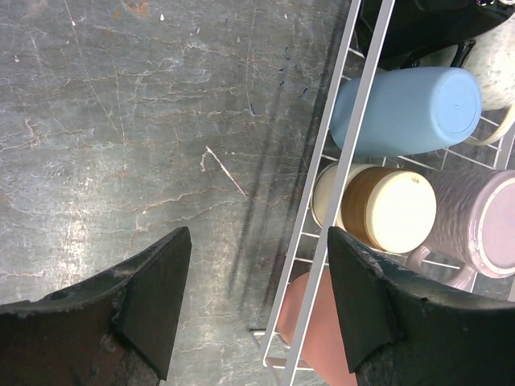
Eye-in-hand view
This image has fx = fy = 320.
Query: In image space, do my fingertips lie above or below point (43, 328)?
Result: above
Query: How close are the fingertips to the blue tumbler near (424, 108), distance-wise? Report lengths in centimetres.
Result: 15.1 cm
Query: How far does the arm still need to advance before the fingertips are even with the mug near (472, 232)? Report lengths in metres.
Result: 0.063 m
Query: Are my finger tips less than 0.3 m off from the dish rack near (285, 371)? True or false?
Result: true
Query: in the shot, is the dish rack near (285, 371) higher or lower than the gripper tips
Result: lower
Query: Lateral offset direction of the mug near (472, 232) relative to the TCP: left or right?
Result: right
